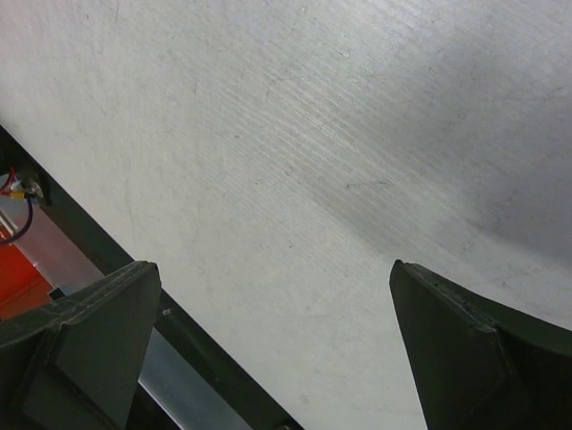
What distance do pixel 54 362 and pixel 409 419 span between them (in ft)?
0.81

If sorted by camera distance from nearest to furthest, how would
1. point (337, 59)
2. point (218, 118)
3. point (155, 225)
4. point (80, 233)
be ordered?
point (337, 59) → point (218, 118) → point (155, 225) → point (80, 233)

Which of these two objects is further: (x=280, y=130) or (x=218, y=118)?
(x=218, y=118)

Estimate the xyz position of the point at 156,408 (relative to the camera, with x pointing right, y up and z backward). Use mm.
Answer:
(-317, -473, -989)

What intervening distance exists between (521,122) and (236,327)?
29.6 cm

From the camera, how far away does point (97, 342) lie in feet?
0.33

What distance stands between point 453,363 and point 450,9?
103 millimetres

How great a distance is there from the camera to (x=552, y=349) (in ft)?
0.23

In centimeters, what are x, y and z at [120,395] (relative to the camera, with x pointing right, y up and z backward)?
(-4.7, -5.1, -11.4)

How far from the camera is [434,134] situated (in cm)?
15.1

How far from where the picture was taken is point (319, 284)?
0.817 feet

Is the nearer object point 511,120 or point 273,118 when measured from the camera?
point 511,120

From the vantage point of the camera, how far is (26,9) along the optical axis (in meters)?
0.30

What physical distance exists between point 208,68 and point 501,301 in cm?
17.5

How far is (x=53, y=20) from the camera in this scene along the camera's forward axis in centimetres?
28.4

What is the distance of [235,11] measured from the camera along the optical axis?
0.586ft

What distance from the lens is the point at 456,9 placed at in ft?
0.41

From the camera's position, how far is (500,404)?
0.08m

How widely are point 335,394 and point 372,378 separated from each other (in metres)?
0.06

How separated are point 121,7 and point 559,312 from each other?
0.26 meters

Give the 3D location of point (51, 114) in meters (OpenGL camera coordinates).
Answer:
(-0.224, 0.096, -0.382)

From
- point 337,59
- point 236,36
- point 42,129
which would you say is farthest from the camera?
point 42,129

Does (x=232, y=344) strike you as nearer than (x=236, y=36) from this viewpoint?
No
